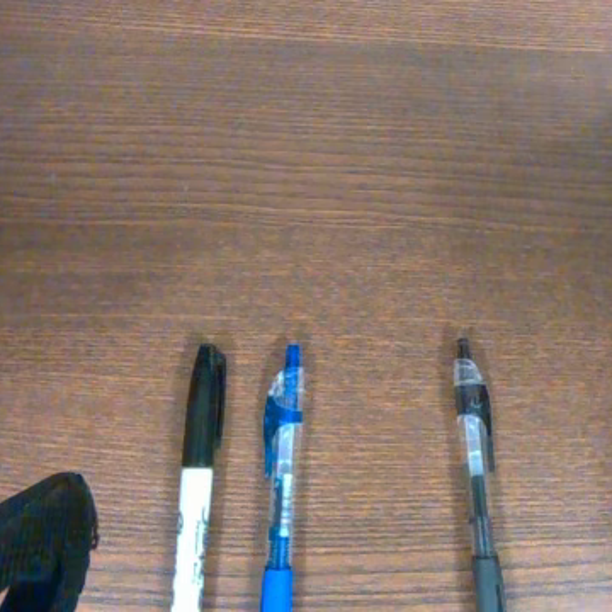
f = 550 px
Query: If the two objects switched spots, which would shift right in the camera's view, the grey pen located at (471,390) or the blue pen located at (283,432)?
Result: the blue pen
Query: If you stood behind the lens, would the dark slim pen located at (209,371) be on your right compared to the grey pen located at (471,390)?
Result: no
